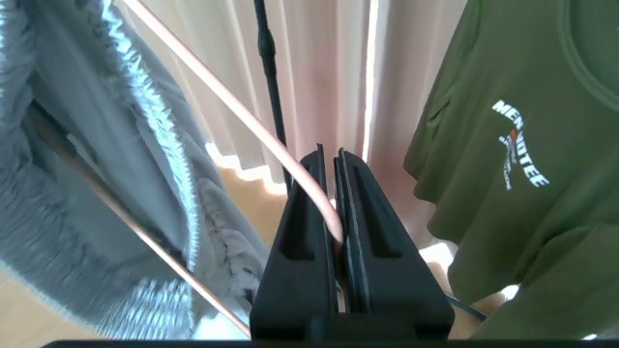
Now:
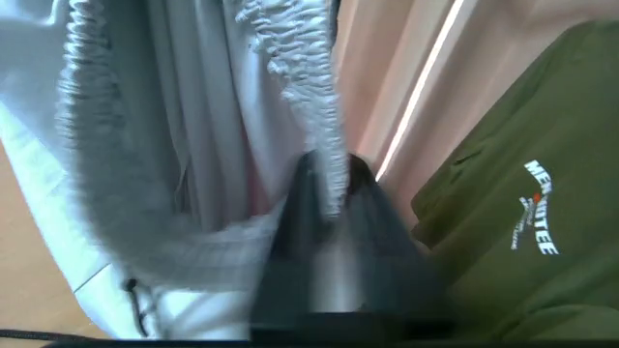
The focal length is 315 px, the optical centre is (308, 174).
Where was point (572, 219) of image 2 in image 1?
[551, 149]
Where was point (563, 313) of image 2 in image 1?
[572, 234]
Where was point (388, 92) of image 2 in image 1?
[342, 69]
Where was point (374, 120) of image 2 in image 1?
[340, 99]
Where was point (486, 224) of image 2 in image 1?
[477, 171]
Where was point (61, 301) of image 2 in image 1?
out of view
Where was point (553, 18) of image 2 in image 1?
out of view
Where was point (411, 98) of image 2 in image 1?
[366, 66]
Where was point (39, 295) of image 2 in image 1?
out of view
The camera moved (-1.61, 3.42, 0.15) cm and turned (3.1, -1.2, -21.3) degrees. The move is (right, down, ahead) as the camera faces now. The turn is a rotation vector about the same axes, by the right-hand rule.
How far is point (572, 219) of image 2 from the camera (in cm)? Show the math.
Same point in image 1: (551, 149)
Lens distortion: small
With the camera's turn undone = (551, 149) rotated by (-3.1, 1.2, 21.3) degrees = (552, 258)
Parallax in y = 258 - 219 = 39 px
Pixels from centre = 258 - 174 = 84 px
Depth = (focal length * move down - pixels from centre * move ahead) / parallax = (315 * 3.42 - 84 * 0.15) / 39 = (1077.3 - 12.6) / 39 = 1064.7 / 39 = 27.3 cm
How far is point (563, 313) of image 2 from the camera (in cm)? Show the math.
Same point in image 1: (572, 234)
Lens distortion: small
With the camera's turn undone = (572, 234) rotated by (-3.1, 1.2, 21.3) degrees = (544, 350)
Parallax in y = 350 - 313 = 37 px
Pixels from centre = 350 - 174 = 176 px
Depth = (focal length * move down - pixels from centre * move ahead) / parallax = (315 * 3.42 - 176 * 0.15) / 37 = (1077.3 - 26.4) / 37 = 1050.9 / 37 = 28.4 cm
